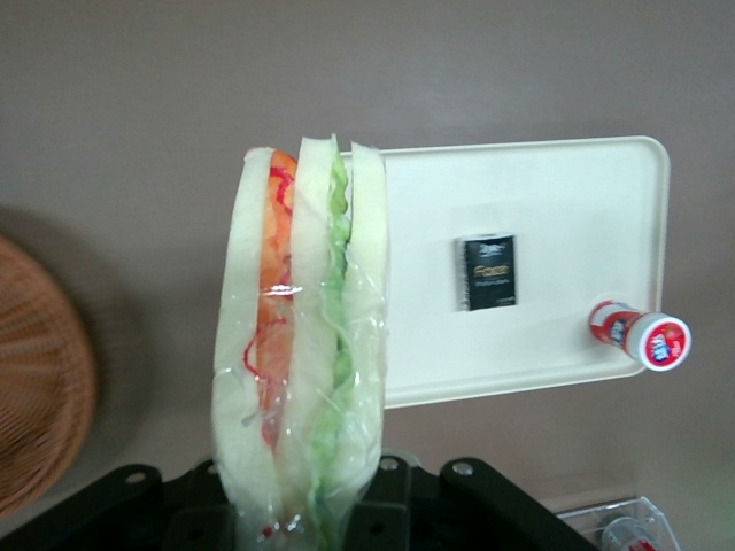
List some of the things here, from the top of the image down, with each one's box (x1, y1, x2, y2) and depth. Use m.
white tray: [385, 137, 670, 408], 0.476 m
small black packet: [457, 234, 517, 311], 0.439 m
brown wicker basket: [0, 236, 96, 518], 0.417 m
clear plastic container: [558, 497, 682, 551], 0.555 m

